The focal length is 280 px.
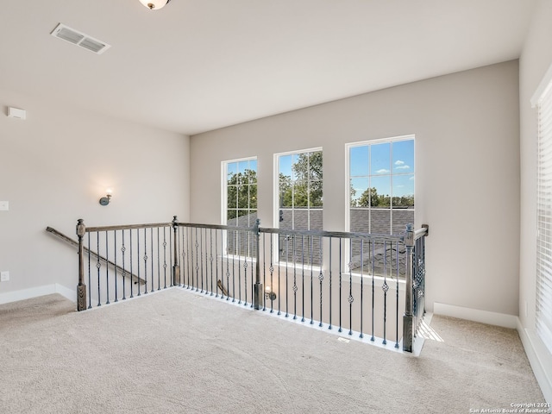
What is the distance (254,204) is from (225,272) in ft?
5.08

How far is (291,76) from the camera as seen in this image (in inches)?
127

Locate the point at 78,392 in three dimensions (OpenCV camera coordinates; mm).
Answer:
(-1240, 1170, 1777)

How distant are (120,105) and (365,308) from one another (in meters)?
4.53

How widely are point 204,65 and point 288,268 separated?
9.98 feet

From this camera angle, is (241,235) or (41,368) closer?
(41,368)

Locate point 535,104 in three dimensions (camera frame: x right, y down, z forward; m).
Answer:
(1.94, -0.76, 2.11)

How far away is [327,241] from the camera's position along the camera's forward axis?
13.4 ft

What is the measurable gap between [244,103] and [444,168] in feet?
9.04

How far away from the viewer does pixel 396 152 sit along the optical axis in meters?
3.64

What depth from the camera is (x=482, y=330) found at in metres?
2.74

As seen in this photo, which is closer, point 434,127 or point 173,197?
point 434,127

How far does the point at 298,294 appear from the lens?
4.42 metres

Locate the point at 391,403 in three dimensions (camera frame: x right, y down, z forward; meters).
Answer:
(0.69, 1.18, 1.69)

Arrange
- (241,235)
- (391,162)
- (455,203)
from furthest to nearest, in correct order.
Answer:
1. (241,235)
2. (391,162)
3. (455,203)

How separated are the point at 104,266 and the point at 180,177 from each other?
217 centimetres

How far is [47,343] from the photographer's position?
2398 millimetres

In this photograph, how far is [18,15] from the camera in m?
2.18

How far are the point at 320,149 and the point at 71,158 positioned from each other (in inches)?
147

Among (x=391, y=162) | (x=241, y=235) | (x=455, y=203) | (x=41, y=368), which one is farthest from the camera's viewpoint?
(x=241, y=235)

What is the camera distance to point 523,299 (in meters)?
2.55

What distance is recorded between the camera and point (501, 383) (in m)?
1.89

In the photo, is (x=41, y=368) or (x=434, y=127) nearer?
(x=41, y=368)
